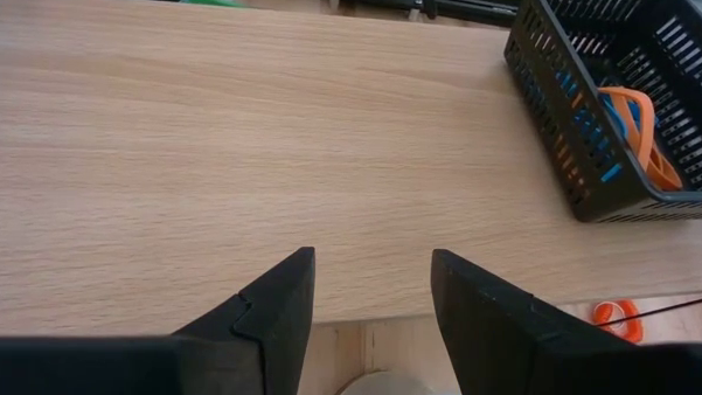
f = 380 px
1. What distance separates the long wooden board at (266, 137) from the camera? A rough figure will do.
The camera is 20 cm from the long wooden board at (266, 137).
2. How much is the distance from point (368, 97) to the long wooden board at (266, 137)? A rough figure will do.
About 7 cm apart.
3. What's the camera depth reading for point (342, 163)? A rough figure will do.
Looks like 20 cm.
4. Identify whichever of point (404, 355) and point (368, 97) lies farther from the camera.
Point (404, 355) is deeper.
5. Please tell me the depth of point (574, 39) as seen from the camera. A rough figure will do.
I'd estimate 26 cm.
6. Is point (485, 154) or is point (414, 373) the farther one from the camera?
Looks like point (414, 373).
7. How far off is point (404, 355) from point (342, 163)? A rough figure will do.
It's about 18 cm.
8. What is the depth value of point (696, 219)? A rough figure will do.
Approximately 22 cm.
